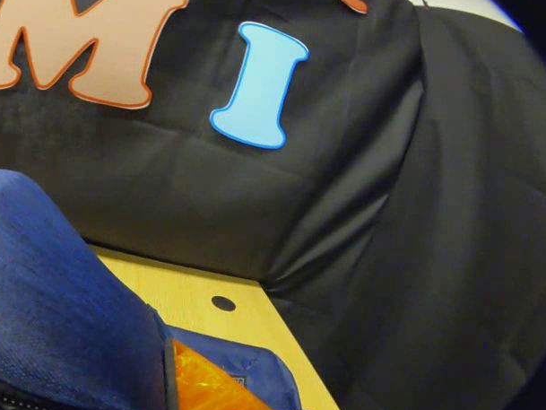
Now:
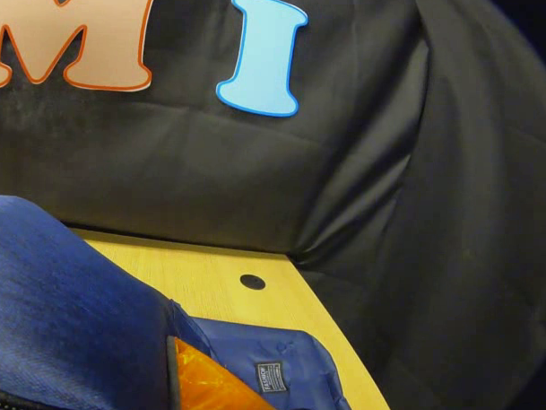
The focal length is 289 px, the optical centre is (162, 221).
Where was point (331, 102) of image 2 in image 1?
[318, 138]
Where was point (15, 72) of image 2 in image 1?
[24, 75]
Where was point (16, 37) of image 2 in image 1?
[31, 40]
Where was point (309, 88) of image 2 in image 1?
[299, 122]
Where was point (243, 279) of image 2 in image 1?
[214, 300]
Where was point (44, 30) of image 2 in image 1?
[58, 38]
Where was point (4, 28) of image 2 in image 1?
[22, 29]
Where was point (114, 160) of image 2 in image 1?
[104, 173]
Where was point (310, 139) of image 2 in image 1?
[293, 172]
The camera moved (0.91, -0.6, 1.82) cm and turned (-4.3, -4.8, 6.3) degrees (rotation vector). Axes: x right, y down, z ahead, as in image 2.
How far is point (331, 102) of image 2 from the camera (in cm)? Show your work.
Match in image 1: (318, 138)
Lens distortion: too large to triangulate
Depth ≈ 48.8 cm
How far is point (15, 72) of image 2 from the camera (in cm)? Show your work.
Match in image 1: (24, 75)
Lens distortion: too large to triangulate
Depth ≈ 38.1 cm
